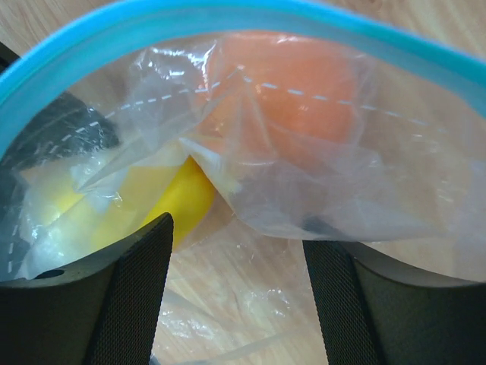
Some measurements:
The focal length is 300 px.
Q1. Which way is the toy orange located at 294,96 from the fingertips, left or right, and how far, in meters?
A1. For the toy orange located at 294,96: 0.033 meters to the right.

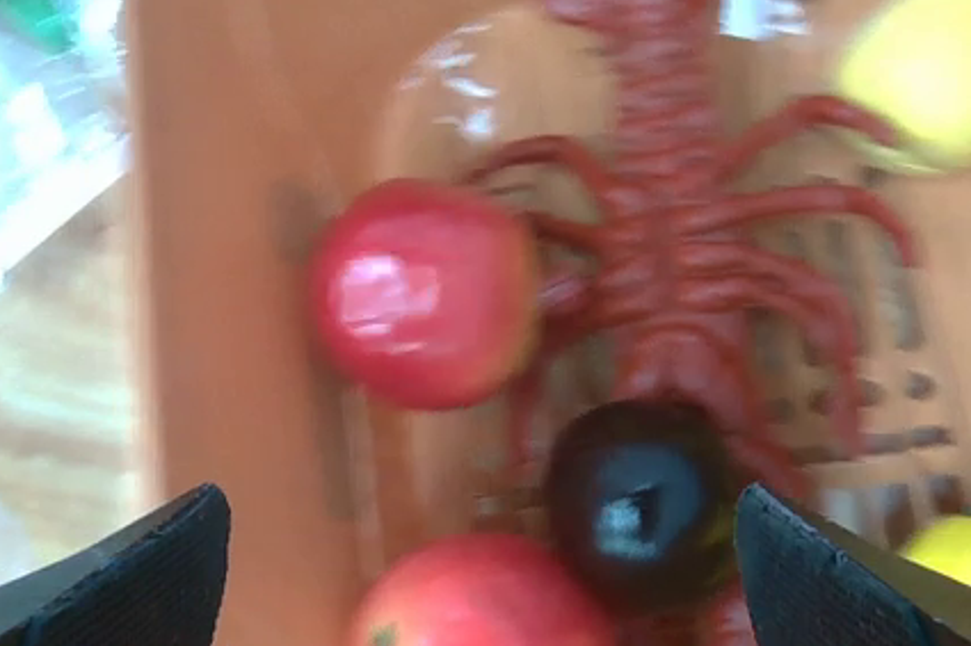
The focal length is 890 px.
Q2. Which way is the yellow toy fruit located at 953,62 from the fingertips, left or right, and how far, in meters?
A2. For the yellow toy fruit located at 953,62: 0.137 meters to the right.

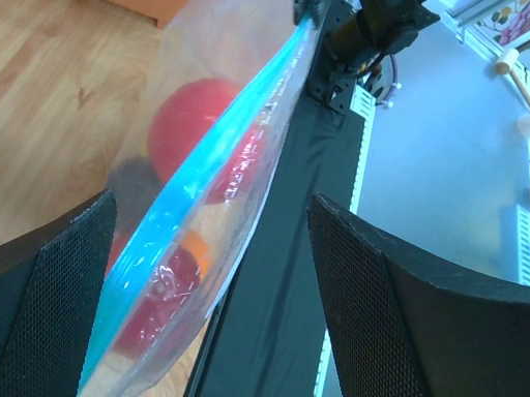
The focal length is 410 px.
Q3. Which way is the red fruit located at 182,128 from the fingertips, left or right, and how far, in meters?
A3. For the red fruit located at 182,128: 0.018 meters to the left.

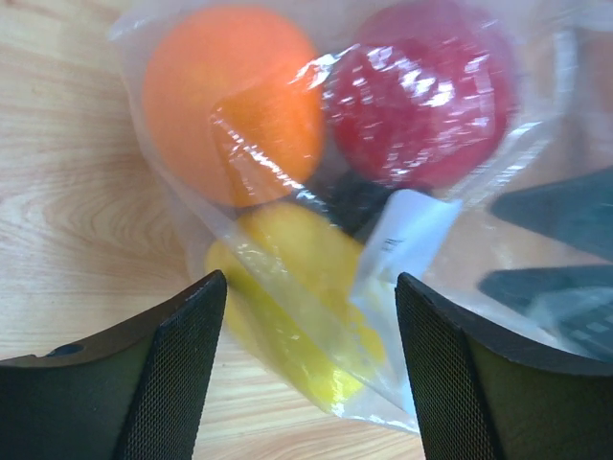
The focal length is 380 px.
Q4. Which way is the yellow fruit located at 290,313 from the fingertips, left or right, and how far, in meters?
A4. For the yellow fruit located at 290,313: 0.007 meters to the left.

